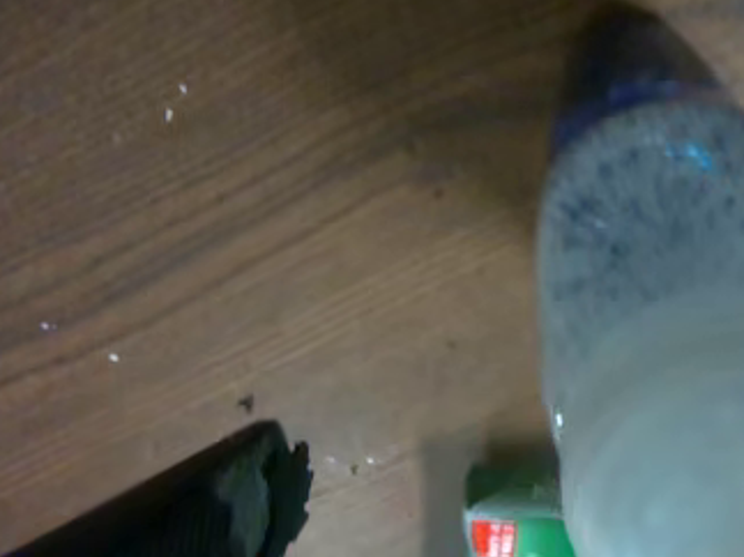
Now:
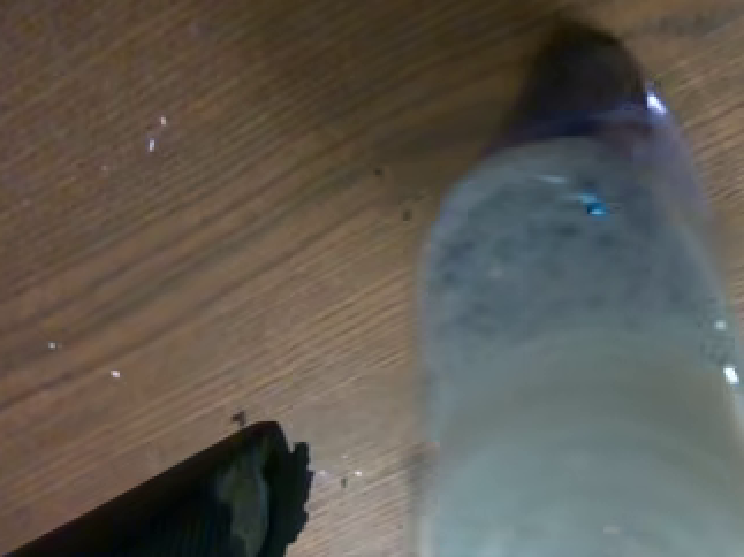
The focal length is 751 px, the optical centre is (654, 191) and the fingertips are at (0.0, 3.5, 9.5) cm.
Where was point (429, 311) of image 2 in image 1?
[549, 271]
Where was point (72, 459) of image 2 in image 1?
[60, 447]
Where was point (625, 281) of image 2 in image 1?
out of view
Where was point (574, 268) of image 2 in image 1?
[701, 228]
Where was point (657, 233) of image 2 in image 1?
out of view
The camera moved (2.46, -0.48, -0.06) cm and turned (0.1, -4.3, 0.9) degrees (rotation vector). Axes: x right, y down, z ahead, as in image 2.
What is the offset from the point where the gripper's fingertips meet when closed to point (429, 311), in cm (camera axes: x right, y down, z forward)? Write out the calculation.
In image 1: (549, 271)
Lens distortion: small
Without the rotation = (549, 271) rotated by (-0.1, 4.3, -0.9) degrees = (607, 273)
Parallax in x = 607 - 429 = 178 px
Pixels from centre = 607 - 654 = -47 px
Depth = (focal length × move right - pixels from centre × move ahead) / parallax = (751 × 2.46 - (-47) × (-0.06)) / 178 = (1847.46 - 2.82) / 178 = 1844.64 / 178 = 10.4 cm
Right of the camera = (x - centre x) × depth / focal length = (429 - 654) × 10.4 / 751 = -3.1 cm
Down from the camera = (y - centre y) × depth / focal length = (311 - 191) × 10.4 / 751 = 1.7 cm
From the fingertips = (right, down, depth) - fingertips = (-3.1, 1.7, 10.4) - (0.0, 3.5, 9.5) = (-3.1, -1.8, 0.9) cm
Is that point where the fingertips would close? no
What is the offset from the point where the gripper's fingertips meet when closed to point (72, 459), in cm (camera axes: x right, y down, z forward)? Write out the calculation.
In image 1: (60, 447)
Lens distortion: small
Without the rotation = (60, 447) rotated by (-0.1, 4.3, -0.9) degrees = (150, 443)
Parallax in x = 150 - 72 = 78 px
Pixels from centre = 150 - 654 = -504 px
Depth = (focal length × move right - pixels from centre × move ahead) / parallax = (751 × 2.46 - (-504) × (-0.06)) / 78 = (1847.46 - 30.24) / 78 = 1817.22 / 78 = 23.3 cm
Right of the camera ≈ -18.3 cm
Down from the camera ≈ 8.5 cm
From the fingertips = (right, down, depth) - fingertips = (-18.3, 8.5, 23.3) - (0.0, 3.5, 9.5) = (-18.3, 5.0, 13.8) cm
Is that point where the fingertips would close? no
